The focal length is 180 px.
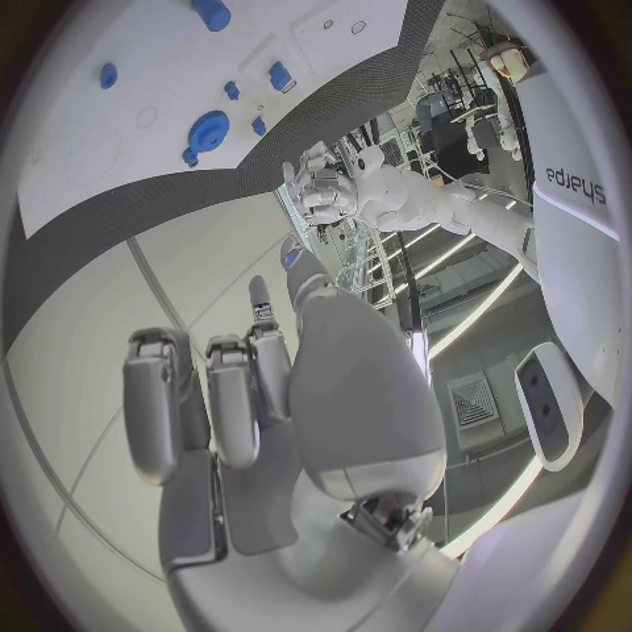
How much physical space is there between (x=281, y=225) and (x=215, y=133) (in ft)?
4.096

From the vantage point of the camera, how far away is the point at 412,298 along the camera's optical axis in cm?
68.4

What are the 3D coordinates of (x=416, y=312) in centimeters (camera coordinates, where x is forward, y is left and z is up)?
(65.7, -44.0, 0.9)

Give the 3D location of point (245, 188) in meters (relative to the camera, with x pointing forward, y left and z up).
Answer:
(0.514, 0.214, 0.338)

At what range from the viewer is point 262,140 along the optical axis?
308 millimetres

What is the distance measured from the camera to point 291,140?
15.15 inches

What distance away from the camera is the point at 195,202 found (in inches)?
13.87

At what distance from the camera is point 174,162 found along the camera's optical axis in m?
0.186

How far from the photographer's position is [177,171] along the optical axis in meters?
0.208

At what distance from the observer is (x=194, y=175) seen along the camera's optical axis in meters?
0.258

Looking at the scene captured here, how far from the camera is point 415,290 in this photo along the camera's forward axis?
2.218 feet

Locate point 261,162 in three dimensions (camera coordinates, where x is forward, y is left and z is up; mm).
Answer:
(411, 133, 337)

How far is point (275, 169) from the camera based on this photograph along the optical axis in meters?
0.520
